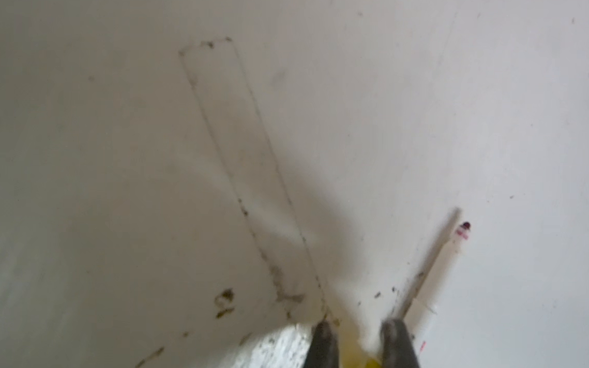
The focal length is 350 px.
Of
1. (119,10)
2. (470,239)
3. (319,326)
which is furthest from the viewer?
(470,239)

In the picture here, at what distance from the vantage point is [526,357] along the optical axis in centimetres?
16.3

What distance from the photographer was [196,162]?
8.8cm

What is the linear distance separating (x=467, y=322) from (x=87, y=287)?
0.428 ft

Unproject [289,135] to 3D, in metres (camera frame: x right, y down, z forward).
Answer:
(-0.001, -0.012, 0.093)

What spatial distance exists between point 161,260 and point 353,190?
0.171ft

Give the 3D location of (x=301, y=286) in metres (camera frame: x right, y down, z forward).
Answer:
(0.003, 0.028, 0.107)

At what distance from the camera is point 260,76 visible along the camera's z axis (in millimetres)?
87

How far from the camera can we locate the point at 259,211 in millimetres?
96

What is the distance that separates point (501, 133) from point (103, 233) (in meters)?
0.127

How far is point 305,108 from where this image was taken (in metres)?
0.093

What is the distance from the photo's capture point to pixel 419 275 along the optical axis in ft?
0.401

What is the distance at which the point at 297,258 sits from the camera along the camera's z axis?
0.343 ft

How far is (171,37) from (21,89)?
27 mm

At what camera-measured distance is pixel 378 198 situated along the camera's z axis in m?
0.108

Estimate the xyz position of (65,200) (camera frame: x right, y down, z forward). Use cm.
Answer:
(-4.5, 0.2, 8.1)

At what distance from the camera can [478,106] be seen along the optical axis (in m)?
0.113

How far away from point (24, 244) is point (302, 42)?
7.0 centimetres

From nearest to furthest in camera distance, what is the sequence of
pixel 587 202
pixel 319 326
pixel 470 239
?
pixel 319 326 < pixel 470 239 < pixel 587 202

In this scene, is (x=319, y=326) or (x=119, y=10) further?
(x=319, y=326)

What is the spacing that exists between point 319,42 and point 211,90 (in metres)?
0.030

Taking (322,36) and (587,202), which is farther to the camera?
(587,202)

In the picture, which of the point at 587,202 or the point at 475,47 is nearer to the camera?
the point at 475,47
